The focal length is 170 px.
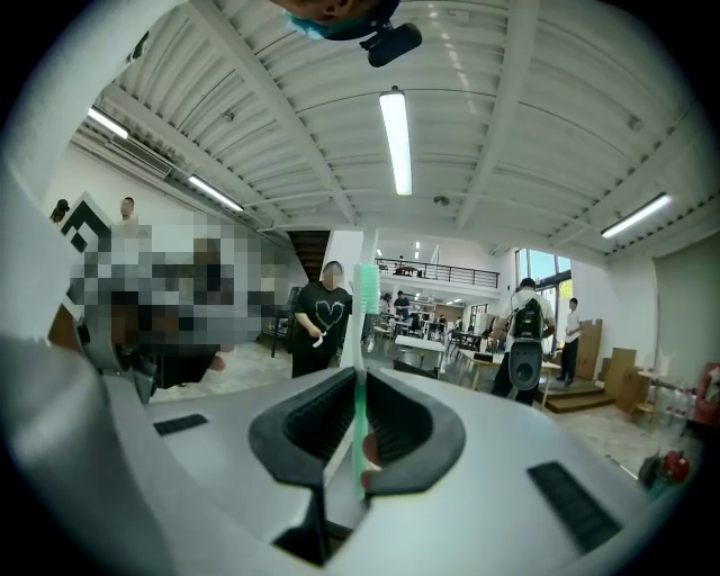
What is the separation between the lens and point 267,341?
2.246 m

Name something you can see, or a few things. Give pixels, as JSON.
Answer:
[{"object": "toothbrush", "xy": [365, 295]}]

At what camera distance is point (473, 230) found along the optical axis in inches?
86.20
